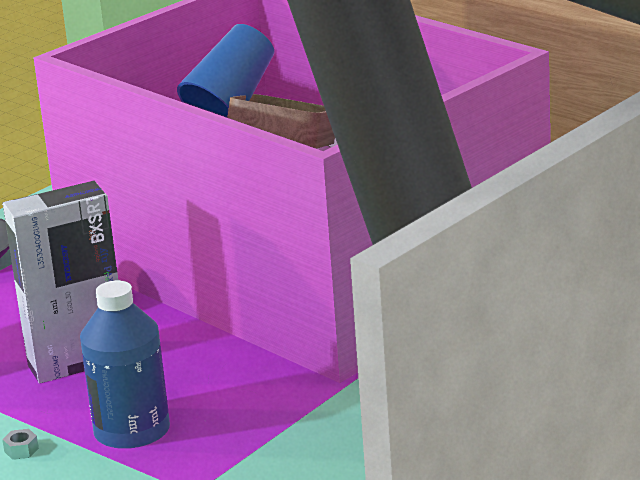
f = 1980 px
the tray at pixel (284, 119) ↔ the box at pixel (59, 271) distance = 0.25 metres
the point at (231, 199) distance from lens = 1.78 metres
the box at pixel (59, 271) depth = 1.76 metres
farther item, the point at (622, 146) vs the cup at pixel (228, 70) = The cup at pixel (228, 70)
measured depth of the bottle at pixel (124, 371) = 1.66 metres
